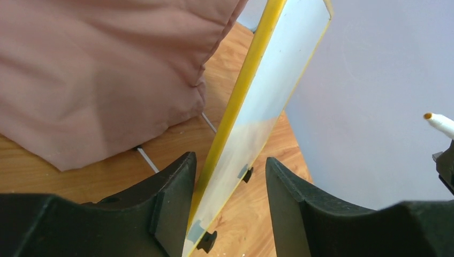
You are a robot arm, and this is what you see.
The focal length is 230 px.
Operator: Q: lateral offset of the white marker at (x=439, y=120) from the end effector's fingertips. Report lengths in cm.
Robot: right 11.7 cm
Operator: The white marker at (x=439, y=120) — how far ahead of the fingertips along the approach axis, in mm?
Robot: roughly 6 mm
